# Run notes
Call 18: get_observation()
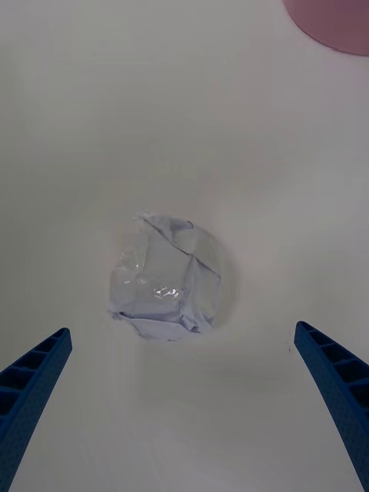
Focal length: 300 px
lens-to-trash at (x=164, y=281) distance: 16 centimeters
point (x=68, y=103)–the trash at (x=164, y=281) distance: 20 centimeters
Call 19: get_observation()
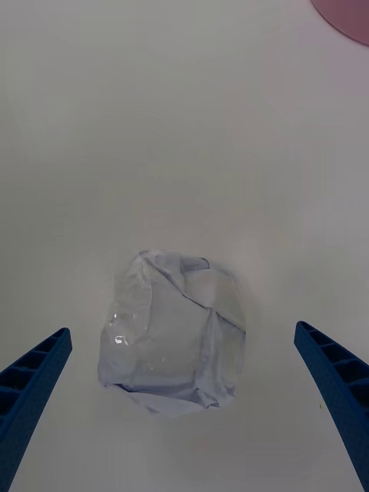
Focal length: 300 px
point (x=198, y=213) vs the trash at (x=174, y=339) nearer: The trash at (x=174, y=339)
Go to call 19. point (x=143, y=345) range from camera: 12 centimeters
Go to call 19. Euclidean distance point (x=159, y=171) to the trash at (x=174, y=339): 12 centimeters
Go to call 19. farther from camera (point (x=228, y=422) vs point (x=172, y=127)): Point (x=172, y=127)
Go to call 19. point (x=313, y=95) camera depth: 21 centimeters
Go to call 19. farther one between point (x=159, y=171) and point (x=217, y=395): Point (x=159, y=171)
